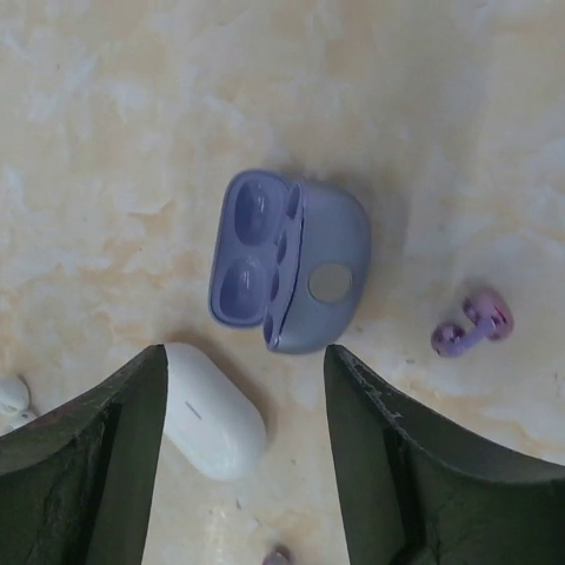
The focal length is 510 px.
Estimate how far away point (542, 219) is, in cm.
16.5
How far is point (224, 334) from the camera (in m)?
0.228
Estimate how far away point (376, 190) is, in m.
0.187
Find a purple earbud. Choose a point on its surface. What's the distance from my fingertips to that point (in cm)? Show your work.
Where the fingertips would meet: pixel (245, 356), depth ~ 14.9 cm
Purple earbud: pixel (485, 308), depth ~ 16.6 cm
Forward = object depth - fingertip depth = 16.6 - 14.9 = 1.7 cm
Right of the fingertips ~ 7.8 cm
Down from the fingertips ~ -1.3 cm
Distance = sqrt(forward**2 + right**2 + down**2) = sqrt(1.7**2 + 7.8**2 + (-1.3)**2) = 8.1 cm
